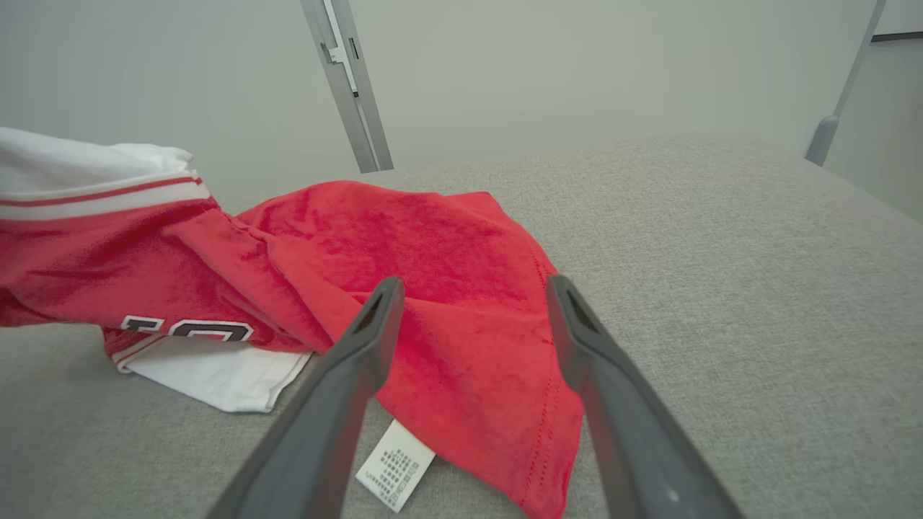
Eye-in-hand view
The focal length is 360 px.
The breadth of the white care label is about 3 centimeters.
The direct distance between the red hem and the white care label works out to 8 centimeters.
